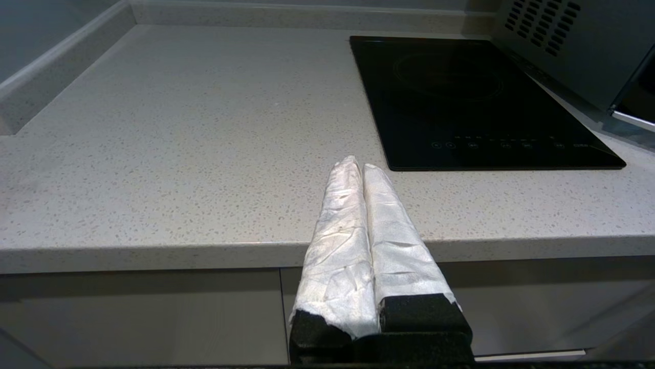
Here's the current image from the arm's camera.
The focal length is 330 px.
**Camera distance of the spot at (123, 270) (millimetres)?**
328

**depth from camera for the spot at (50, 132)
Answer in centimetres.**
42.0

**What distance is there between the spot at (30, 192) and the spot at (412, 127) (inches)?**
17.8

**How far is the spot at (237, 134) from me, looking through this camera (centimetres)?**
43.3

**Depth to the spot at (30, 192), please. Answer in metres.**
0.344

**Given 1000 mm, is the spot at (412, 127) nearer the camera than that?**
yes

